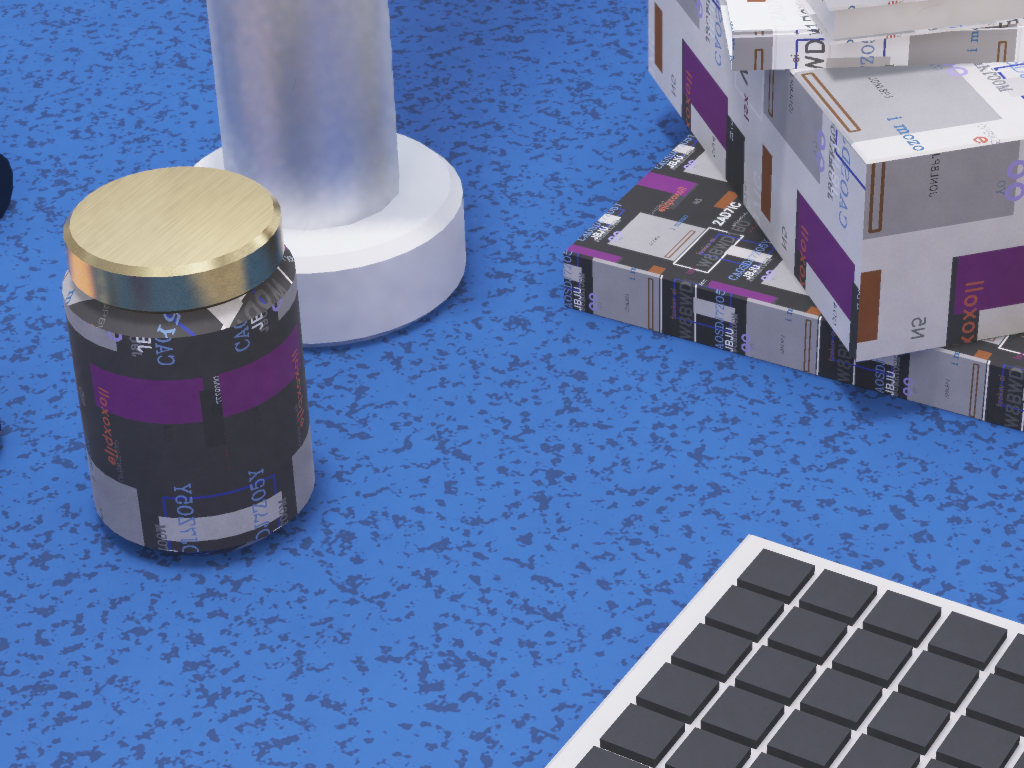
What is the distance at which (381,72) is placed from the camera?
80.8 cm

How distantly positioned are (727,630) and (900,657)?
0.155 ft

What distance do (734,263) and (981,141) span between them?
111 millimetres

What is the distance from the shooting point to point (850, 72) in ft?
2.54

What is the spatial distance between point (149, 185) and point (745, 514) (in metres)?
0.20

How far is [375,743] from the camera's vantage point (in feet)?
2.17

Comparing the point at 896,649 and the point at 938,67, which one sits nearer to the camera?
the point at 896,649

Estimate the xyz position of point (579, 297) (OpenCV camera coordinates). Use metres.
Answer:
(0.023, -0.029, 0.835)

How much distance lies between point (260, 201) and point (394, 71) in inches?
11.87

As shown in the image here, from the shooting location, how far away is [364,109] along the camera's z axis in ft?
2.64

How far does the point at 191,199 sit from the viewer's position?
27.82 inches

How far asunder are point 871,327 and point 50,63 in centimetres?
40.6

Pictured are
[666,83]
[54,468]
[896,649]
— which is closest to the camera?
[896,649]

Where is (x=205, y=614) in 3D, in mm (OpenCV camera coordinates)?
(-87, 66, 708)

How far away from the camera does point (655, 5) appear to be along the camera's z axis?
91.3cm

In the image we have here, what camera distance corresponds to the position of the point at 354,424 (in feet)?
2.58

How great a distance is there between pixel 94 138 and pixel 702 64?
0.24 meters

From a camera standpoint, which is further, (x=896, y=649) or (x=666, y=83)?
(x=666, y=83)

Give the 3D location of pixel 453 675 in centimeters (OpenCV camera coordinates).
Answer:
(-1.6, 8.0, 68.3)

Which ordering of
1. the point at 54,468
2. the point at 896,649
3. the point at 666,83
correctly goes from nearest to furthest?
the point at 896,649 → the point at 54,468 → the point at 666,83

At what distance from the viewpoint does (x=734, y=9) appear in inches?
30.96

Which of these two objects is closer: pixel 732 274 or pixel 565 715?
pixel 565 715

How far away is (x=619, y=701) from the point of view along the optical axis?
0.65 metres
